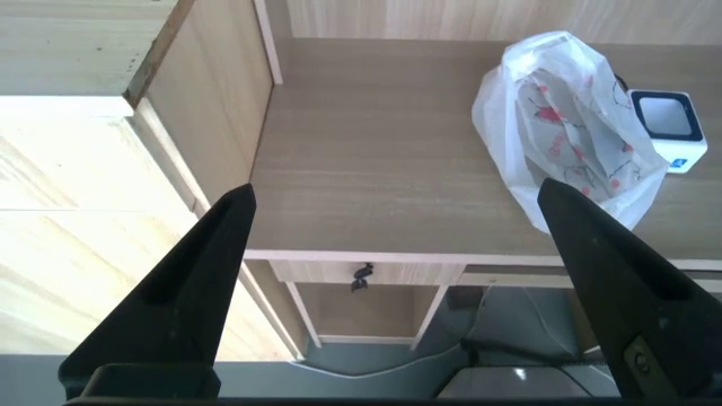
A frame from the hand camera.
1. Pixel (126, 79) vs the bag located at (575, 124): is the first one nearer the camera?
yes
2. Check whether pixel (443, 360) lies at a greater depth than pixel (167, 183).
yes
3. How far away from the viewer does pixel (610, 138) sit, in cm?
53.4
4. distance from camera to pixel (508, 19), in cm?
68.8
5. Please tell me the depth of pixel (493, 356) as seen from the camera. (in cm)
107.3
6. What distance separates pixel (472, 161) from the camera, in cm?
56.2
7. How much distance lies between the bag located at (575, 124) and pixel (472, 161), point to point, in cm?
18.7
